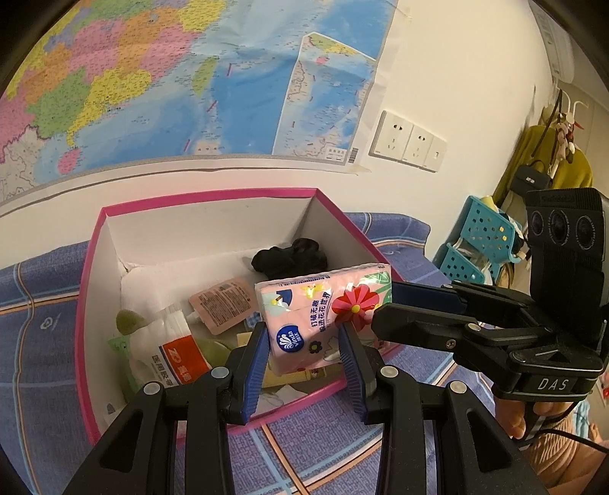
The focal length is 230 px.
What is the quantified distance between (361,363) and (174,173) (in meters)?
0.283

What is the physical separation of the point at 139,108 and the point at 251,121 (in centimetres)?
13.9

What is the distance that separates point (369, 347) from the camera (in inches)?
3.61

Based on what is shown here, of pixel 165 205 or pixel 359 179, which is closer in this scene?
pixel 165 205

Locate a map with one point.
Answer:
[190, 76]

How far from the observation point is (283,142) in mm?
284

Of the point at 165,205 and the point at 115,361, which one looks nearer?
the point at 115,361

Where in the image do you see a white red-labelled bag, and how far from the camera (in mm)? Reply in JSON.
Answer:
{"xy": [175, 347], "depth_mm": 140}

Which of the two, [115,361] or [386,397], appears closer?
[386,397]

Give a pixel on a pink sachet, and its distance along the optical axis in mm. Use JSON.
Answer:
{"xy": [223, 305], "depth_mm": 247}

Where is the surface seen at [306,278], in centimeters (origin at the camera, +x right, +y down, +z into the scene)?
(0.1, 0.6, 11.6)

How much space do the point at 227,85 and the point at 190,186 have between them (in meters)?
0.134

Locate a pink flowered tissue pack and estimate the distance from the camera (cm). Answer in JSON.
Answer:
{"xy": [324, 305], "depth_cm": 11.6}

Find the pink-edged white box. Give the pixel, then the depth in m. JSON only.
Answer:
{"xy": [213, 196], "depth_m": 0.257}

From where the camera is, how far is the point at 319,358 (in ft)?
0.396

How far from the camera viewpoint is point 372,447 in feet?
0.601

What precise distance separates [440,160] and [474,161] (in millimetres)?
238

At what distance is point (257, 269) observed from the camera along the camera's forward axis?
308 mm

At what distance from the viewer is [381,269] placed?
0.122 metres

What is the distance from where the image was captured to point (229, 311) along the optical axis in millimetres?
243

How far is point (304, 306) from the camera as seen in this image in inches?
4.42

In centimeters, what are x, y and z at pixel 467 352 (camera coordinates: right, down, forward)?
(6.7, 3.6, 7.6)
